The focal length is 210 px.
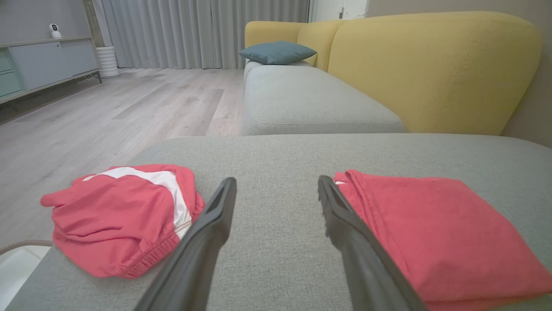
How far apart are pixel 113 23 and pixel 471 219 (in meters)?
4.395

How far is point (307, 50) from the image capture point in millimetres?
1713

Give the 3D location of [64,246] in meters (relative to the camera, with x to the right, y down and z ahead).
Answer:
(-0.249, 0.097, 0.235)

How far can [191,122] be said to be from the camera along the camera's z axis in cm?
150.1

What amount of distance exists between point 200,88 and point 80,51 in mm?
1269

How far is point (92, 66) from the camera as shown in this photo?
7.423 ft

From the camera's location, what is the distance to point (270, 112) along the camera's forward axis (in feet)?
2.309

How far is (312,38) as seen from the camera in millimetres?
1920

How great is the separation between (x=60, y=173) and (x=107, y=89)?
5.602ft

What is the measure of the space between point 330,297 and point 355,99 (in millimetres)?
783

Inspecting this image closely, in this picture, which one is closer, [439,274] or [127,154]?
[439,274]

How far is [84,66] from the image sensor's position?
213.5 centimetres

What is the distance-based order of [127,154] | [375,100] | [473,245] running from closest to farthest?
[473,245] → [375,100] → [127,154]

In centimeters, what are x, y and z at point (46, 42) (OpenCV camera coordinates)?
(-197.8, -105.9, 167.5)

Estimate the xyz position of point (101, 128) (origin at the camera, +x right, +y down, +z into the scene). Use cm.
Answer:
(-116.3, -24.3, 136.6)

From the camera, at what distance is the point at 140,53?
3250 millimetres

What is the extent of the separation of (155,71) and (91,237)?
368.8 cm

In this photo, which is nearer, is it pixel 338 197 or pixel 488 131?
pixel 338 197

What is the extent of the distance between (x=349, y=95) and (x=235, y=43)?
311.9 centimetres

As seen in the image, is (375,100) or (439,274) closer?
(439,274)

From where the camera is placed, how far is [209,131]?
1382mm

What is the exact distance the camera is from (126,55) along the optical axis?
3.241m

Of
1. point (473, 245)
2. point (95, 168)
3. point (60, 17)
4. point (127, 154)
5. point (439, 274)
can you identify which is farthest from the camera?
point (60, 17)
